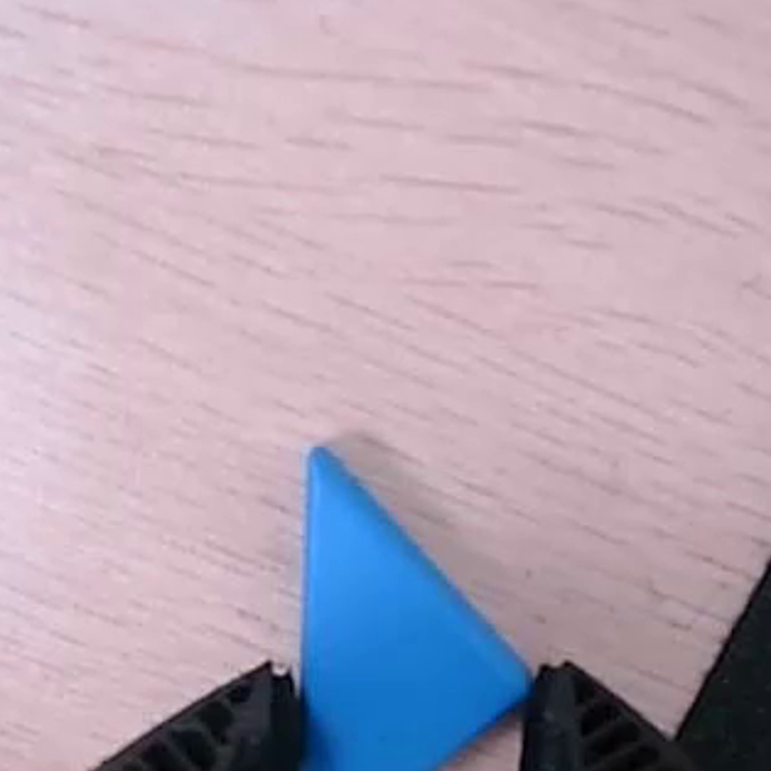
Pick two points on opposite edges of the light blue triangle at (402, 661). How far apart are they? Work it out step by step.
Physical span ≈ 2.4 cm
Edge pixels: (301, 658), (529, 665)
Span in pixels = sqrt((529 - 301)^2 + (665 - 658)^2) = 228 px
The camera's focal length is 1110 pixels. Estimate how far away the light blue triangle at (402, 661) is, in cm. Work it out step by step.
Depth = focal length * physical span / span in pixels = 1110 * 2.4 / 228 = 11.7 cm
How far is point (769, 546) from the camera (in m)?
0.118
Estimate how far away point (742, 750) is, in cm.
12.4
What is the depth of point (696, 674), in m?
0.123
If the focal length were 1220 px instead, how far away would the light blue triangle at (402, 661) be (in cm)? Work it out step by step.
Depth = focal length * physical span / span in pixels = 1220 * 2.4 / 228 = 12.8 cm
